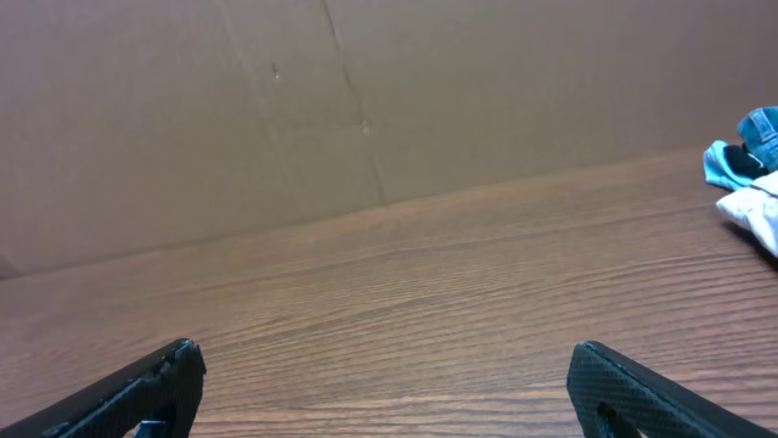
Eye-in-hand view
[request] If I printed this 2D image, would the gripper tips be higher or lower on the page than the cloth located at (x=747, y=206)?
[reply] lower
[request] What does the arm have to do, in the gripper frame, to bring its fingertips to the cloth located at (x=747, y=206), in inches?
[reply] 12.6 in right, 2.5 in down, 9.9 in forward
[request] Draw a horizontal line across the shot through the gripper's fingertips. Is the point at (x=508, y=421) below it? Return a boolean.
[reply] true
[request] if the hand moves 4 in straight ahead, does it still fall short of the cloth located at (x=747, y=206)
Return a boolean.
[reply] true
